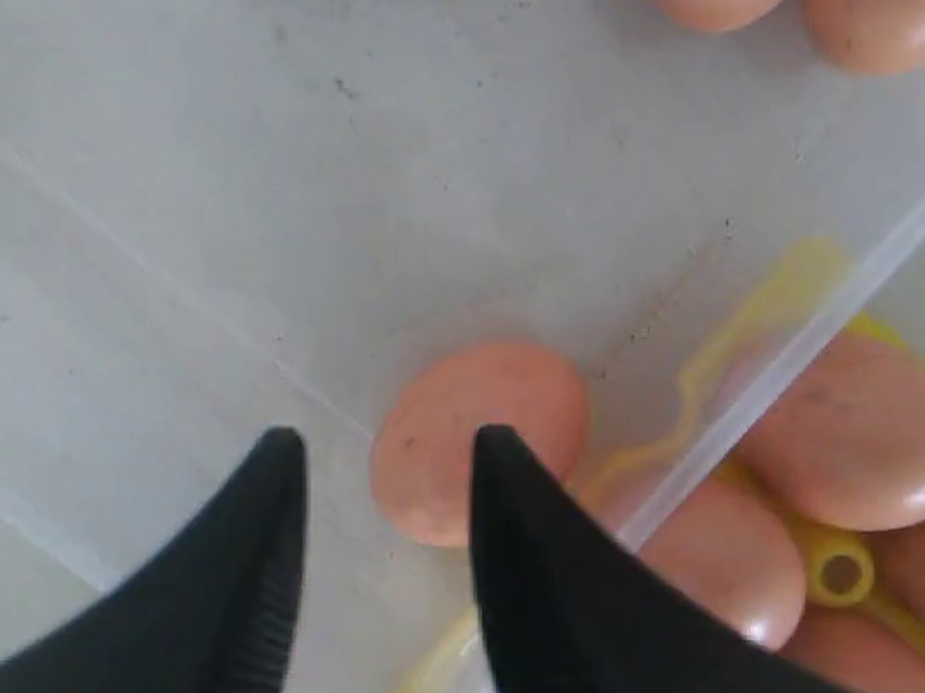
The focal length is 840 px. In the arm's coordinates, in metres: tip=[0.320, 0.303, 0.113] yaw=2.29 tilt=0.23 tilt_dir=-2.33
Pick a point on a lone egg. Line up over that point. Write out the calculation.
Lone egg: pixel (525, 394)
Where the gripper would land: (392, 328)
Gap right in the image ≈ 0.032 m
Gap up in the image ≈ -0.008 m
Image right, in the arm's axes = (cos(yaw), sin(yaw)) = (cos(2.29), sin(2.29)) = (-0.659, 0.752)
Image up, in the arm's axes = (-sin(yaw), cos(yaw)) = (-0.752, -0.659)
Move = gap right × image right + gap up × image up = 0.032 × (-0.659, 0.752) + (-0.008) × (-0.752, -0.659) = (-0.015, 0.029) m
Target = tip + move = (0.320, 0.303) + (-0.015, 0.029) = (0.305, 0.332) m
Distance to move = √((-0.015)² + 0.029²) = 0.033 m
Already lined up (within 0.02 m)? 0.033 ≥ 0.02, so no
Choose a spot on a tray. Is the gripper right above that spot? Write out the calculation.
Tray: pixel (842, 565)
Where the gripper would land: (392, 328)
Gap right in the image ≈ 0.103 m
Gap up in the image ≈ -0.042 m
Image right, in the arm's axes = (cos(yaw), sin(yaw)) = (cos(2.29), sin(2.29)) = (-0.659, 0.752)
Image up, in the arm's axes = (-sin(yaw), cos(yaw)) = (-0.752, -0.659)
Move = gap right × image right + gap up × image up = 0.103 × (-0.659, 0.752) + (-0.042) × (-0.752, -0.659) = (-0.036, 0.105) m
Target = tip + move = (0.320, 0.303) + (-0.036, 0.105) = (0.284, 0.408) m
Distance to move = √((-0.036)² + 0.105²) = 0.111 m
Lined up (within 0.02 m)? 0.111 ≥ 0.02, so no
